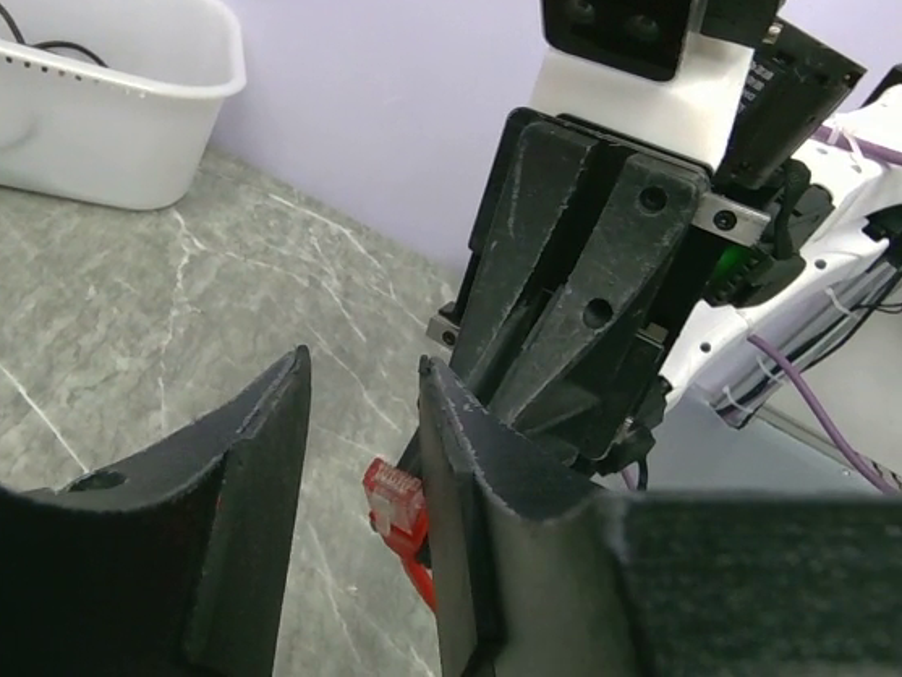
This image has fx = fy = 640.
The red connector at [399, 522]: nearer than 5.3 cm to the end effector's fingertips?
Yes.
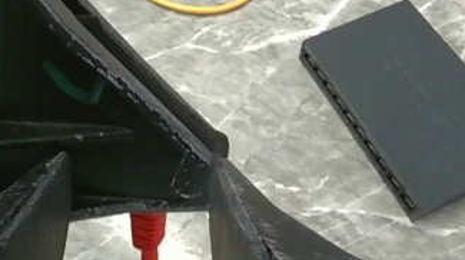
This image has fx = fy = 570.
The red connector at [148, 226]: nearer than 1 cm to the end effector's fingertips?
No.
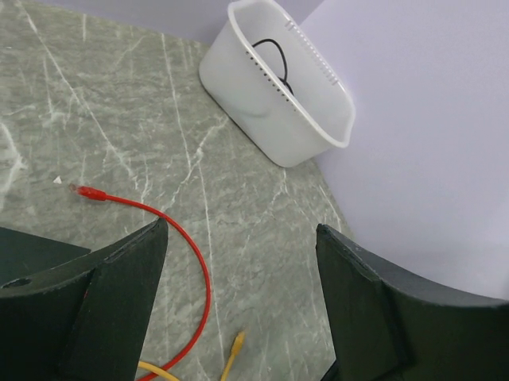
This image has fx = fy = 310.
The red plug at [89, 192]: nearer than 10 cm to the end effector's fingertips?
No.
